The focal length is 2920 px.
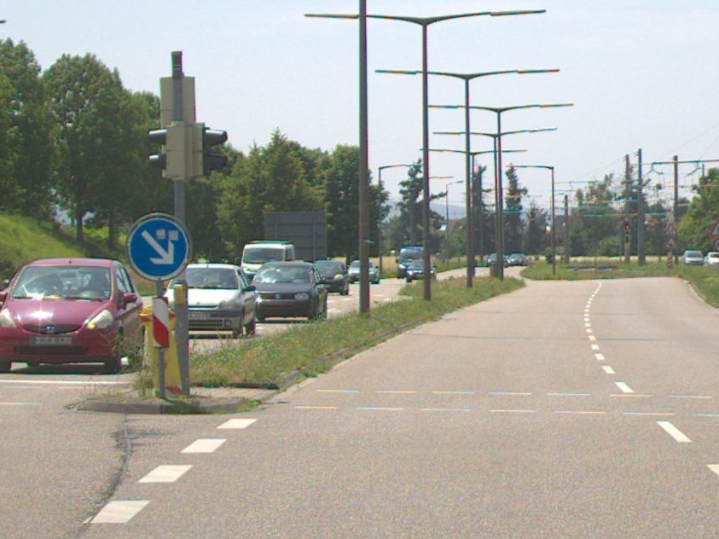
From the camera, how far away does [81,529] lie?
54.3 ft

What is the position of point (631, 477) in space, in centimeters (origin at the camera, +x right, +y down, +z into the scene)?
(188, 143, 2019)

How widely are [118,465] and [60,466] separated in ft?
1.37

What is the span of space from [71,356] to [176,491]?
64.7ft

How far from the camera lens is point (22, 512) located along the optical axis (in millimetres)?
17600

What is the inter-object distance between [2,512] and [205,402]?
11.4 m

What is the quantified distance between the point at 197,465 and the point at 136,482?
1.55 metres

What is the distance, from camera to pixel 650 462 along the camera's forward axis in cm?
2152

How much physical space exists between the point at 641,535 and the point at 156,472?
5.29 m

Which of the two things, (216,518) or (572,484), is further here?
(572,484)

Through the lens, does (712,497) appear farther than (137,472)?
No

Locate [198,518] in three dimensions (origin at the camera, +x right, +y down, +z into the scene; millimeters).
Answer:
(-940, 1450, 17170)

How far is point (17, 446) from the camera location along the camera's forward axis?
2330 cm

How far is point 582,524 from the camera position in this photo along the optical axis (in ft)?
54.8

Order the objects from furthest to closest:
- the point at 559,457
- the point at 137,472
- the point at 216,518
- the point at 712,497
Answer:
1. the point at 559,457
2. the point at 137,472
3. the point at 712,497
4. the point at 216,518

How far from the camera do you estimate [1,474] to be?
20.3m

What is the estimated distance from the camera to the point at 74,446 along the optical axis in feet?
76.1

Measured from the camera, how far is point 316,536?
636 inches

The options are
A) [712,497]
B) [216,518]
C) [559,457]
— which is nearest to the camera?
[216,518]

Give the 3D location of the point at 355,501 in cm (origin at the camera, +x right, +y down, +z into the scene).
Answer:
(-2, 144, 1829)

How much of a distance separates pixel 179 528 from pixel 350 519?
102cm

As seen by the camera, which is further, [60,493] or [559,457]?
[559,457]

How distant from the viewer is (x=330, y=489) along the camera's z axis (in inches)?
752
